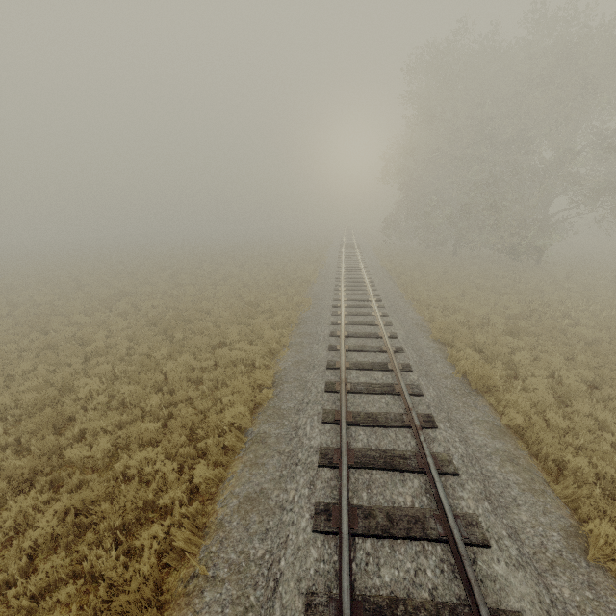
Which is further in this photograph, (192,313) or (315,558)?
(192,313)

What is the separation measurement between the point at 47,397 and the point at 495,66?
105 feet

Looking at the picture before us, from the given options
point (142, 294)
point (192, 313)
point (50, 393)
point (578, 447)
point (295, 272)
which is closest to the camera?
point (578, 447)

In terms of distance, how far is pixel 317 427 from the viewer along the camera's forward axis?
673cm

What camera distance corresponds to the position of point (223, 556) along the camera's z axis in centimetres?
442

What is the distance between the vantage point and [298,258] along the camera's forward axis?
31266 millimetres

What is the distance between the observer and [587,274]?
825 inches

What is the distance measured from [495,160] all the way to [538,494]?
23.2 metres

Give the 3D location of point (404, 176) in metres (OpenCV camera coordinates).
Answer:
(9.65, -13.10, 30.72)

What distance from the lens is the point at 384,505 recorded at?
4945 mm

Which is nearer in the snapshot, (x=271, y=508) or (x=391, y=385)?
(x=271, y=508)

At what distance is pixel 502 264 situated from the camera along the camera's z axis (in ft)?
85.0

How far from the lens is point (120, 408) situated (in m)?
8.17

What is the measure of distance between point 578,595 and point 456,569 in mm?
1484

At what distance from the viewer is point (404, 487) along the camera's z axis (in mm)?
5262

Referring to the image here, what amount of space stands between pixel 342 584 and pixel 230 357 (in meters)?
8.14

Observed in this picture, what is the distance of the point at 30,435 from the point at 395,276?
21813 millimetres

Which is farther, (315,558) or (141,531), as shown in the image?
(141,531)

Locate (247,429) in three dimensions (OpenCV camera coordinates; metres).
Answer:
(-1.44, 2.91, 7.37)

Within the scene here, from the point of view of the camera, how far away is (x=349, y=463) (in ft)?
18.7

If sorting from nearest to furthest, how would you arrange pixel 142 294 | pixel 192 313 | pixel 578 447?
pixel 578 447 < pixel 192 313 < pixel 142 294

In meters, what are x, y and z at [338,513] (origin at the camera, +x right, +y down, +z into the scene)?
(0.47, 3.18, 4.77)
